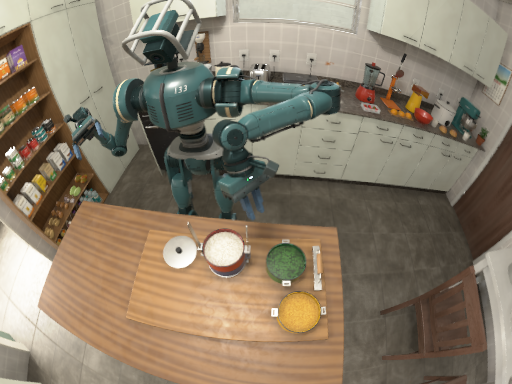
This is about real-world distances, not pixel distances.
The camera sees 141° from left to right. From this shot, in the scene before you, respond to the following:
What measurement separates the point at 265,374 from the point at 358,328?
44.39 inches

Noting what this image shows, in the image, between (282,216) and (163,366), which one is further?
(282,216)

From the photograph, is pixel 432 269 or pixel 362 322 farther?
pixel 432 269

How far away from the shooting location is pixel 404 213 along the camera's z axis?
1816 millimetres

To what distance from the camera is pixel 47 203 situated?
1.330 metres

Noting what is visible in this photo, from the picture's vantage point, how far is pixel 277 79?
5.795ft

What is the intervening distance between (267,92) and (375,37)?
1.684 meters

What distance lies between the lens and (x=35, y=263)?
1.320 meters

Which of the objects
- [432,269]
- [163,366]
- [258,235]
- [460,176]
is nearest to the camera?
[163,366]

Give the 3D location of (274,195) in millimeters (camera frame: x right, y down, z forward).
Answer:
(176, 33, 1982)

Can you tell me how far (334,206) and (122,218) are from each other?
1.736 metres

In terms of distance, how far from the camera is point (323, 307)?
0.527m

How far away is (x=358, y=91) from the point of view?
1.515 m

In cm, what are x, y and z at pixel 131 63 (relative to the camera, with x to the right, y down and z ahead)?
(-134.8, -139.1, 167.6)

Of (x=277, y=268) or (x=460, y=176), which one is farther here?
(x=460, y=176)

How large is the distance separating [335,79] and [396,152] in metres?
0.896

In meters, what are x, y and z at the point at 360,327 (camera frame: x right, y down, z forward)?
(0.767, 0.994, 1.171)

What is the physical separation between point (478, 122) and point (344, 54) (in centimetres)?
182.7

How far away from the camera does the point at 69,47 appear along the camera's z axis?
97.6cm

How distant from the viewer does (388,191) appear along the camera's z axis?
6.605 feet

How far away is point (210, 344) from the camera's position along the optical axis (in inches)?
19.68

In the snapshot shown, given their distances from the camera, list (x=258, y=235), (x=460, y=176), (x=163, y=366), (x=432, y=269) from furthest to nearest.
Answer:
(x=460, y=176), (x=432, y=269), (x=258, y=235), (x=163, y=366)

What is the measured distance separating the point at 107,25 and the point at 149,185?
1.895 metres
